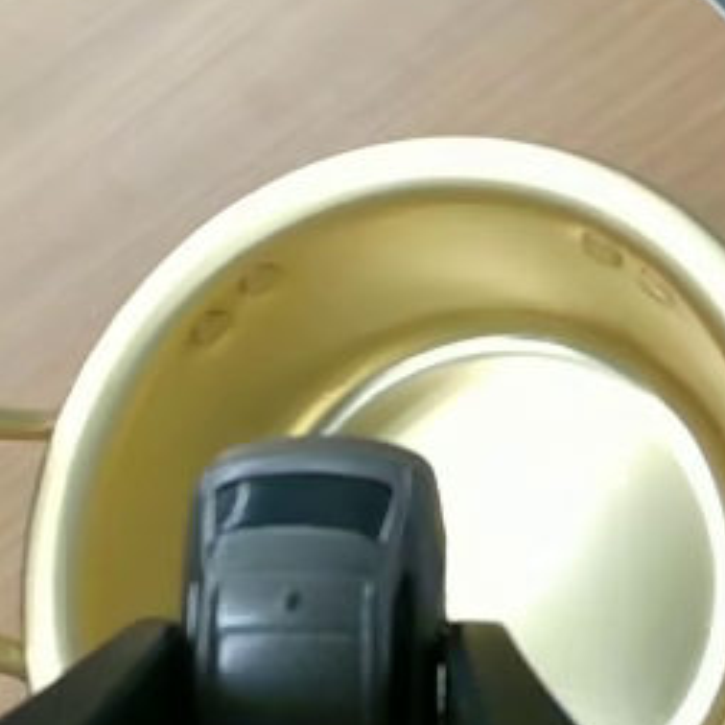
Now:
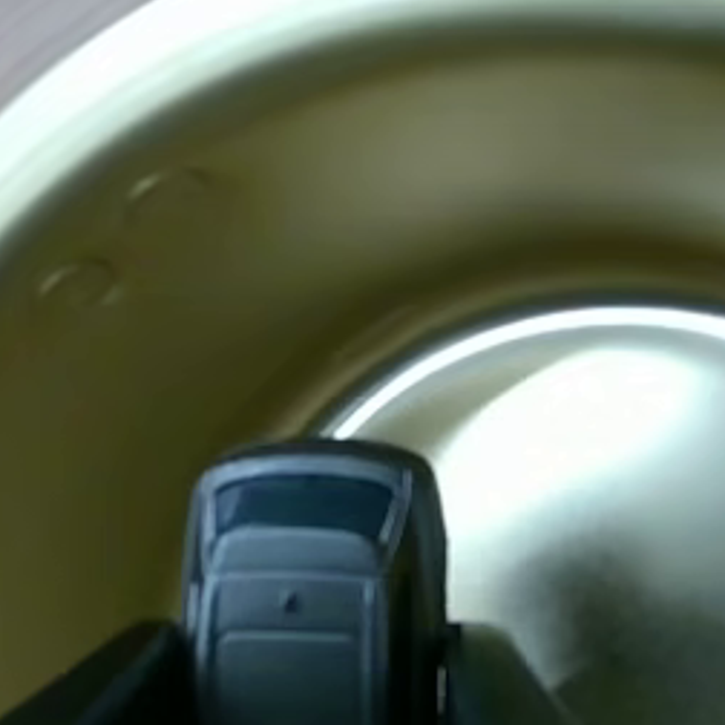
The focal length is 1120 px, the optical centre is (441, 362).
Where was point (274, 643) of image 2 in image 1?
moved
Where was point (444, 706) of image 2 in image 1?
on the gripper
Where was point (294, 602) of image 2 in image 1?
moved
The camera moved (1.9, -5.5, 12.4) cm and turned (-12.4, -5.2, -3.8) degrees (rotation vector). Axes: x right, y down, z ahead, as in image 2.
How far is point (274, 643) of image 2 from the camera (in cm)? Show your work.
Same point in image 1: it moved, so can't triangulate
Depth by eye ≈ 10.3 cm
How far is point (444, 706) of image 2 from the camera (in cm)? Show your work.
Same point in image 1: it moves with the camera, so can't triangulate
Depth by eye ≈ 10.5 cm
